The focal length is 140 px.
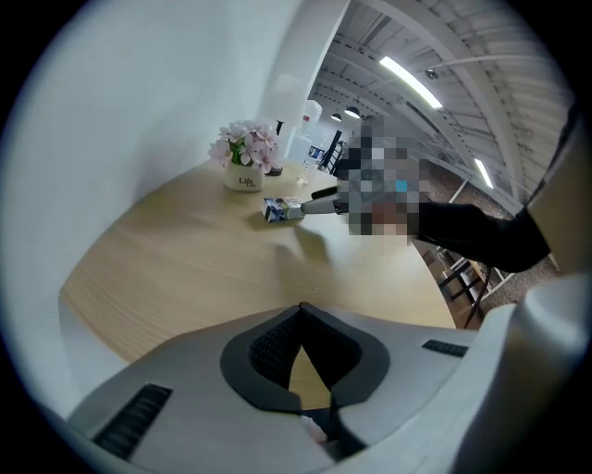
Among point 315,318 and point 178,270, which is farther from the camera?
point 178,270

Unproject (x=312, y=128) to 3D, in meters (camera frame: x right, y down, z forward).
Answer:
(0.179, -1.403, 1.552)

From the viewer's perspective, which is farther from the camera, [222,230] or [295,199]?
[295,199]

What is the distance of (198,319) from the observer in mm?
148

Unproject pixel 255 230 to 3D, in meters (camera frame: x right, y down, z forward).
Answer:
(-0.100, -0.013, 0.317)

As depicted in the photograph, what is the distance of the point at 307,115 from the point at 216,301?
2.05m

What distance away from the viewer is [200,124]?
34.3cm

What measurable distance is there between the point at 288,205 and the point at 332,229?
16.1 cm

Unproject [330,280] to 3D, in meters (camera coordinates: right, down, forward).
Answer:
(0.067, 0.095, 0.279)

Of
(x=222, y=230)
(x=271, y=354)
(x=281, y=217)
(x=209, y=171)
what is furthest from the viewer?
(x=209, y=171)

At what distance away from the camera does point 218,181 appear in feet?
1.32

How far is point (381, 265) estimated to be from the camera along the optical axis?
1.223 ft

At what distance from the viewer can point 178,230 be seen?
0.23 metres

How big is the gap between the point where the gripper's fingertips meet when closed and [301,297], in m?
0.13

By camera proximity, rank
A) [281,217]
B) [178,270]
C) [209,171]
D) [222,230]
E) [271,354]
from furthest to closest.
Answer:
[209,171] → [281,217] → [222,230] → [178,270] → [271,354]

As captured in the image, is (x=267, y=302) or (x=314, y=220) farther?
(x=314, y=220)

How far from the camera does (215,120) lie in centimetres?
41.0

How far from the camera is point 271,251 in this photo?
28.7 centimetres

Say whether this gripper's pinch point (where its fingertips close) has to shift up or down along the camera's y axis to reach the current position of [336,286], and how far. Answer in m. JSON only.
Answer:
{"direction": "down", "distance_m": 0.052}

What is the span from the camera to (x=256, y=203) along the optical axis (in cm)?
39.1

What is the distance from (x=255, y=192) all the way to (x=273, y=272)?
29.4 cm

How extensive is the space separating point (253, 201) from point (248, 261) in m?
0.21

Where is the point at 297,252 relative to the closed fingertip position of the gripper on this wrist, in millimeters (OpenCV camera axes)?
(-10, -16, 198)

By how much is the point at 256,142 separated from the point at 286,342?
0.37m

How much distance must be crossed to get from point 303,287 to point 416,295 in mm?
361

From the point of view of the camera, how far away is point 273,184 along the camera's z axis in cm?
51.3

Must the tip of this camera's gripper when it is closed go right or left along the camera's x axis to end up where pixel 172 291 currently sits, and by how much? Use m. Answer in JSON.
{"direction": "left", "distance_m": 0.197}
